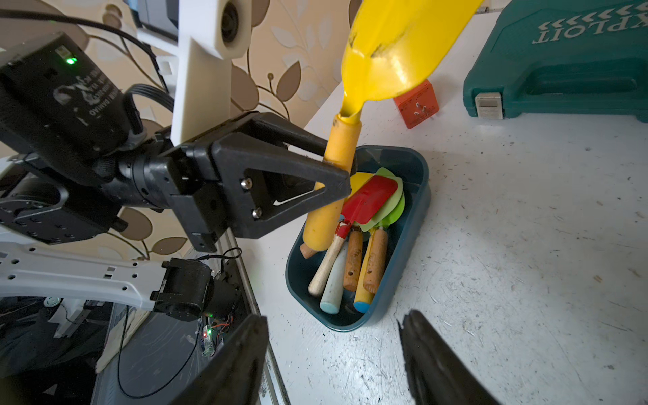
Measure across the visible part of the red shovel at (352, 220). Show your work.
Physical span ≈ 17.2 cm
Edge pixels: (315, 273), (384, 177)
Span in pixels = sqrt((384 - 315)^2 + (273 - 177)^2) = 118 px
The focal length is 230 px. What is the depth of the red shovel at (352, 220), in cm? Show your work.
Distance = focal length * physical span / span in pixels = 230 * 17.2 / 118 = 33.5 cm
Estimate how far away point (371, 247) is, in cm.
29.9
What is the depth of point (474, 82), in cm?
31.5
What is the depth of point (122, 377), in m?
0.59
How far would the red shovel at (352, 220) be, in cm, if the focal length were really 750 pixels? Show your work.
Distance = focal length * physical span / span in pixels = 750 * 17.2 / 118 = 109.3 cm
